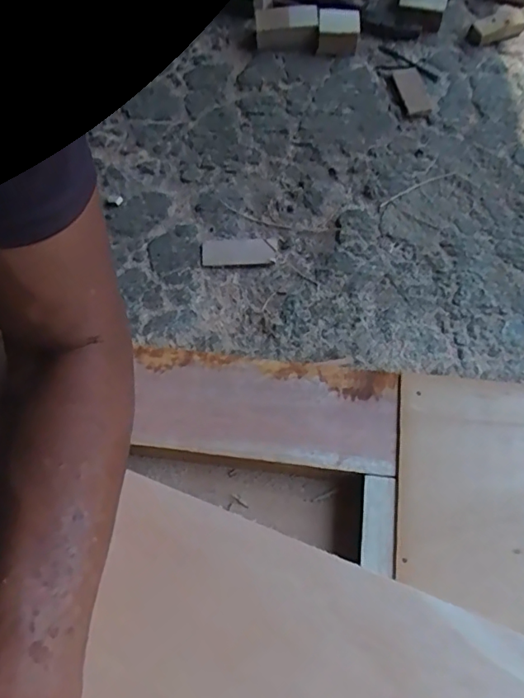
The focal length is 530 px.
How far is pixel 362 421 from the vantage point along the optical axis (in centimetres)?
37.6

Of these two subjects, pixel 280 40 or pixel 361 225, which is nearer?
pixel 361 225

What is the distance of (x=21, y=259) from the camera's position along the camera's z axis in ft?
0.927

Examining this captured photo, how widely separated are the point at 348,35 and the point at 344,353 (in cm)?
43.8

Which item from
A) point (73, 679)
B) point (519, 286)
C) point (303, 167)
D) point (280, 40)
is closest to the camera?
point (73, 679)

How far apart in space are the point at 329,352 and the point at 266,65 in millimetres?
415

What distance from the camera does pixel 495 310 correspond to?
0.525 m

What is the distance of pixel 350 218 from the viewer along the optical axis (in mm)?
584

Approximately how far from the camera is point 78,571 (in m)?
0.289

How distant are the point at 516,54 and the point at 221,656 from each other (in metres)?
0.784

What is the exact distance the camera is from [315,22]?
675 millimetres

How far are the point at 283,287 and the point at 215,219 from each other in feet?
0.380

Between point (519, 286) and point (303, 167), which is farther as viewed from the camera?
point (303, 167)

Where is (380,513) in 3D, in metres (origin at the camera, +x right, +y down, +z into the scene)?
(0.077, 0.108, 0.346)

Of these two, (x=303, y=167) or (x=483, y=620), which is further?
(x=303, y=167)

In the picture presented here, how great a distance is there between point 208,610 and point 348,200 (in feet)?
1.483

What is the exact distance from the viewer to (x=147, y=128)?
0.651 metres

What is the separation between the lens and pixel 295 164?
0.628 meters

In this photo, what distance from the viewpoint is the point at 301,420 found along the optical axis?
376 millimetres

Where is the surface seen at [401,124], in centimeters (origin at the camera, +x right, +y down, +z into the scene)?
(16.9, -27.2, 64.2)

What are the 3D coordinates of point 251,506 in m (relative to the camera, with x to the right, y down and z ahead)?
(-0.008, 0.114, 0.380)

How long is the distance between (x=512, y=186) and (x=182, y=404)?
0.465m

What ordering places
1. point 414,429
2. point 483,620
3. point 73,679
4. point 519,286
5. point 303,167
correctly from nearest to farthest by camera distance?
1. point 73,679
2. point 483,620
3. point 414,429
4. point 519,286
5. point 303,167
